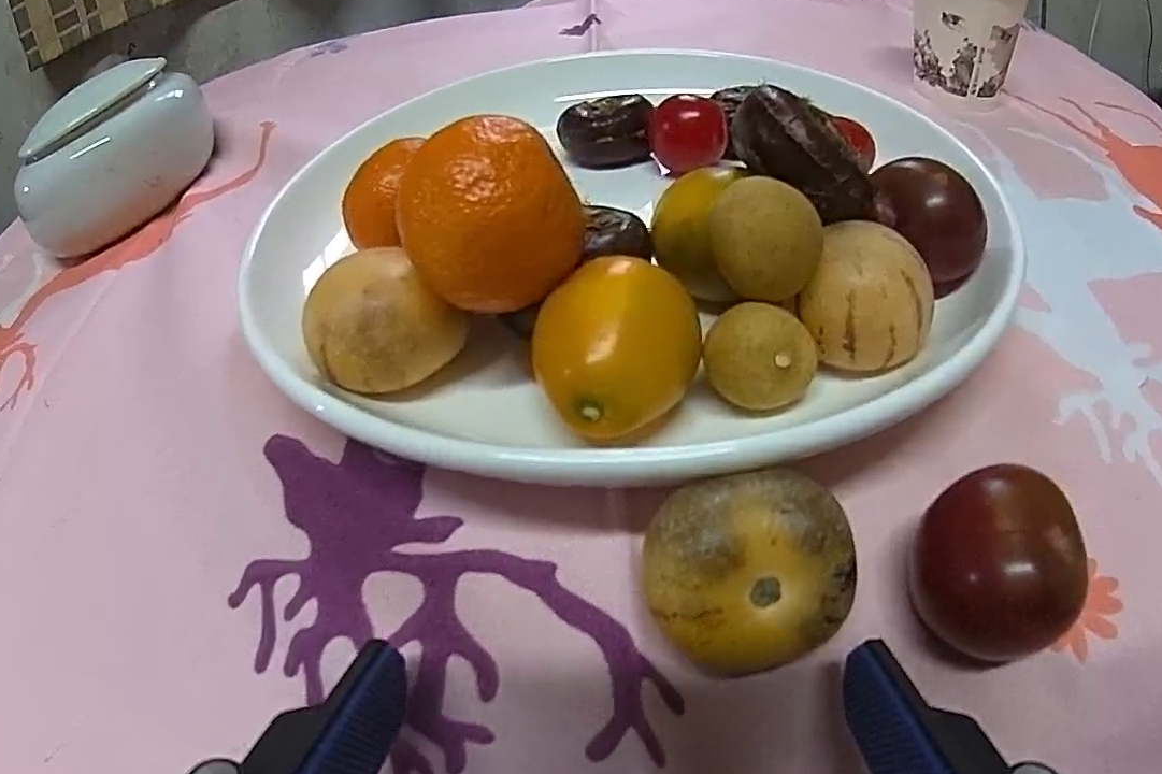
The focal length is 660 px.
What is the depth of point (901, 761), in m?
0.087
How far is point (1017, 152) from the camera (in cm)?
25.7
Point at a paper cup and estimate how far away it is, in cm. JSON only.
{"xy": [972, 6], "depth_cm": 24.1}
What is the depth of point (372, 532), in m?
0.150
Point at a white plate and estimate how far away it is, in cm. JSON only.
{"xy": [482, 419], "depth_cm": 16.3}
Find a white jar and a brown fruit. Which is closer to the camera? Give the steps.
White jar: at (129, 138), depth ~ 24.9 cm
Brown fruit: at (744, 559), depth ~ 11.3 cm
Compare the depths: 11.3 < 24.9
Closer to the camera: brown fruit
